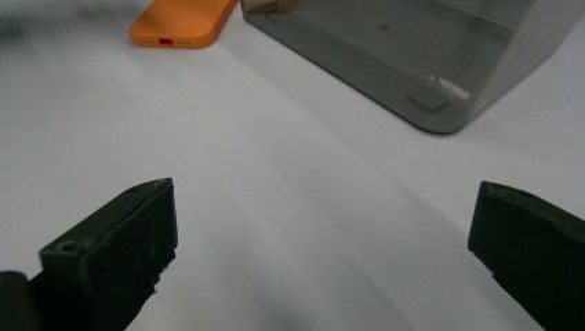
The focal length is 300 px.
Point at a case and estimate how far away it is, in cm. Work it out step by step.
Location: (182, 21)
Opposite edges: (131, 24), (224, 24)
Apparent size = 224 - 131 = 93 px
Actual size ≈ 8.1 cm
Depth = focal length × actual size / apparent size = 300 × 8.1 / 93 = 26.1 cm
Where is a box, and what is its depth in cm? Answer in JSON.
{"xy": [414, 48], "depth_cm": 24.0}
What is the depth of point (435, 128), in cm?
18.2
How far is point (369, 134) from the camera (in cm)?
18.4
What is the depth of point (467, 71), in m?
0.22
